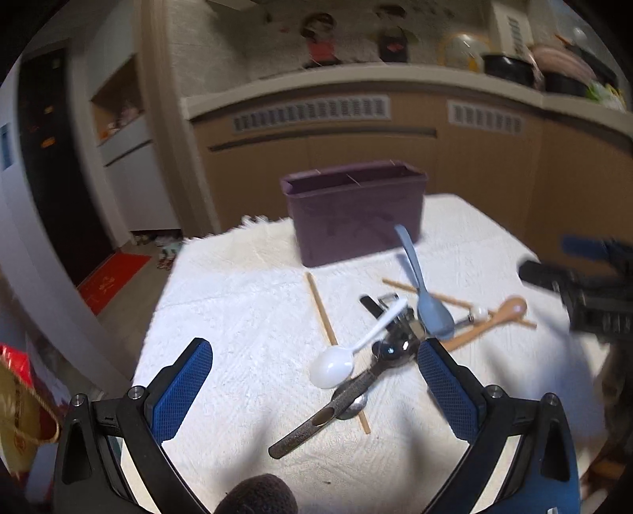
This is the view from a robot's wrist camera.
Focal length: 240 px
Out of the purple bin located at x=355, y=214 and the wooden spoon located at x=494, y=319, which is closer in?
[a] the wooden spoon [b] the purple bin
a
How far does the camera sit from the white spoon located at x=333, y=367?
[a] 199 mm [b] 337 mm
a
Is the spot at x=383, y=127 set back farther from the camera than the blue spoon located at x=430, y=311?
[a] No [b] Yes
b
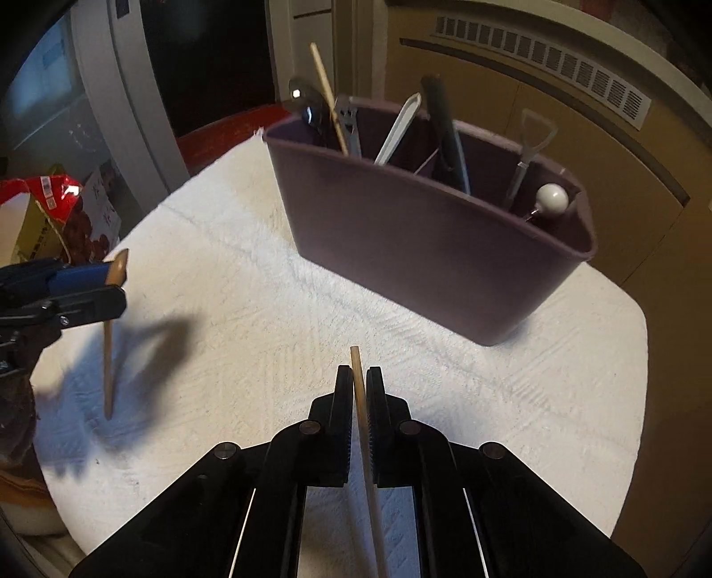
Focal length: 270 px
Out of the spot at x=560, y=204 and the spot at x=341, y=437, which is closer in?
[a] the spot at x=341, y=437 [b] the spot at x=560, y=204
a
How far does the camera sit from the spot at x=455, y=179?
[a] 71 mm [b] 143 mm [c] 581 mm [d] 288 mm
b
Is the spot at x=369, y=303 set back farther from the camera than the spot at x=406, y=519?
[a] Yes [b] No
a
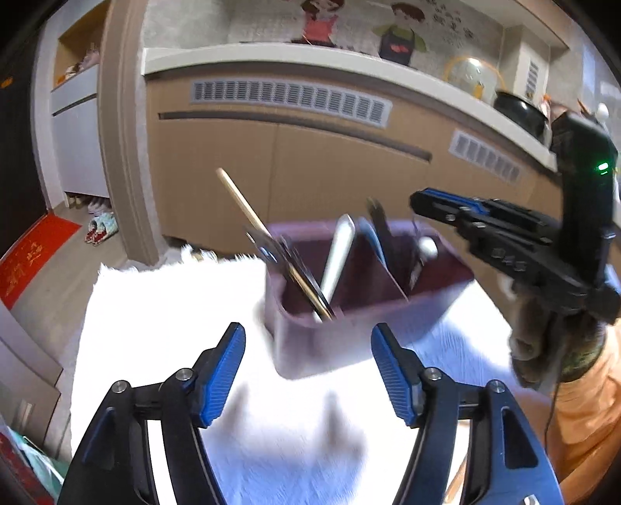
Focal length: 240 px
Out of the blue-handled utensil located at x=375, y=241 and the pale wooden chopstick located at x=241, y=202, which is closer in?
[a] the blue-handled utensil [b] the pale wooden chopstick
b
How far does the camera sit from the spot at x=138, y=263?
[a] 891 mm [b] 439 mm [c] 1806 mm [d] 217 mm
a
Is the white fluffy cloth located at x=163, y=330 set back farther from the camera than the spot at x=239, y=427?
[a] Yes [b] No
a
